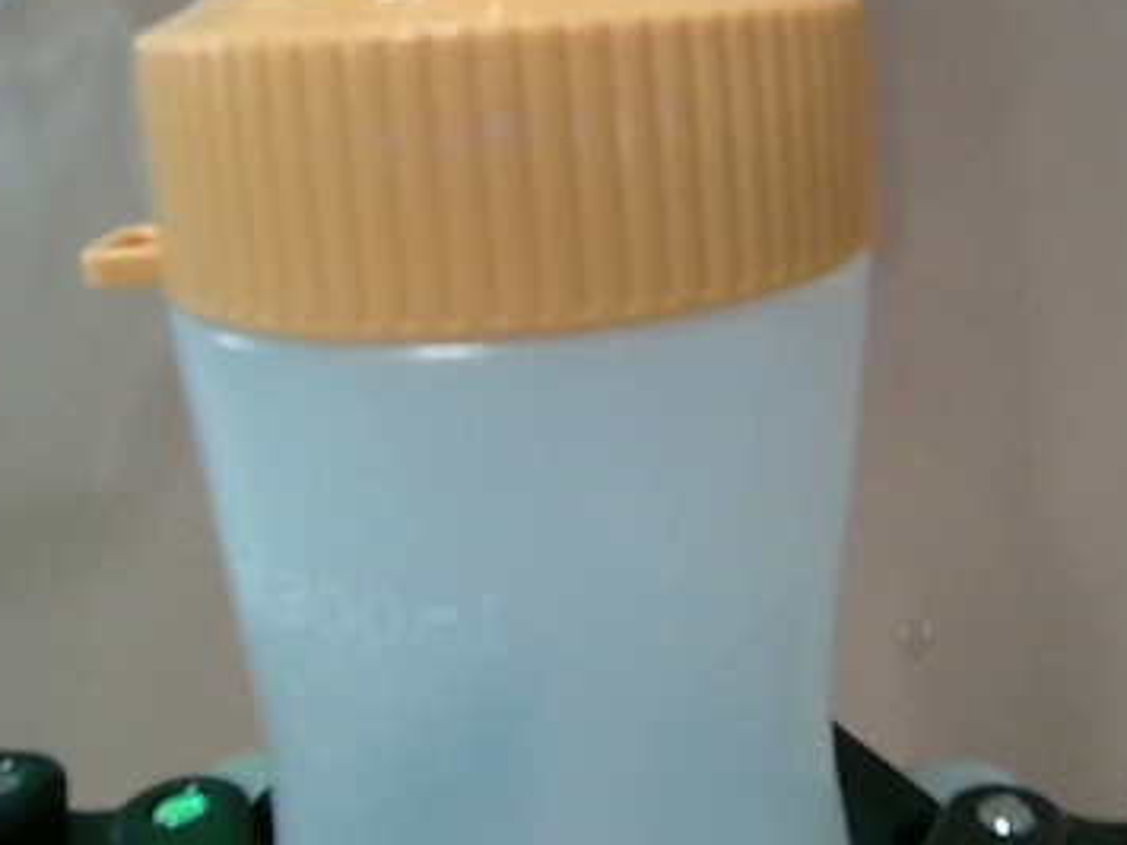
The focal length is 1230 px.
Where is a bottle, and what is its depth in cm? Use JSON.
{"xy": [503, 252], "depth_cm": 6.9}
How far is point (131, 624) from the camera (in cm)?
58.6
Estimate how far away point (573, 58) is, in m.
0.069
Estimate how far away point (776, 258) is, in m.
0.076
